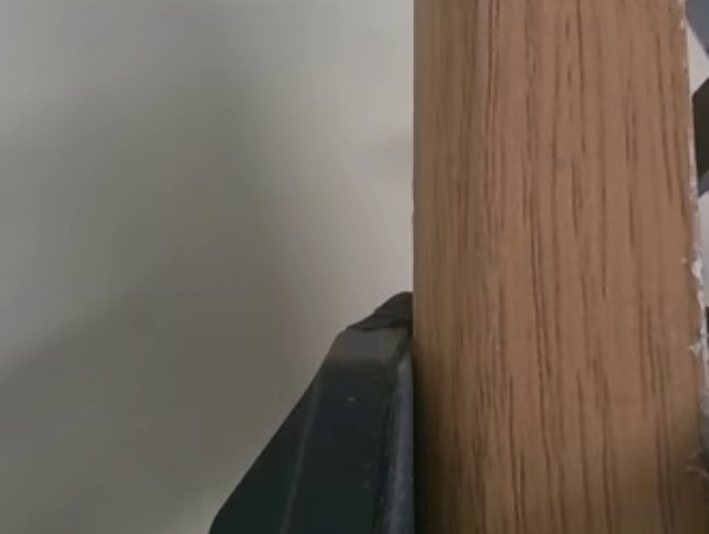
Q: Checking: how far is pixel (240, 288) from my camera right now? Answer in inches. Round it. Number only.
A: 9
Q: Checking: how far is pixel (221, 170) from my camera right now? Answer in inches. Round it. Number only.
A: 9
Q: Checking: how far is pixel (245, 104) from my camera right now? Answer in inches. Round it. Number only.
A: 10
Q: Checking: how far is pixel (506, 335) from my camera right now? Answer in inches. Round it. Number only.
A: 3
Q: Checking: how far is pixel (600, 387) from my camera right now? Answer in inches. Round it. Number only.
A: 3
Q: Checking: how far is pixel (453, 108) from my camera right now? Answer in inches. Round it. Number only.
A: 3
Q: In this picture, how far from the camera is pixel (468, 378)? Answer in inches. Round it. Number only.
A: 3
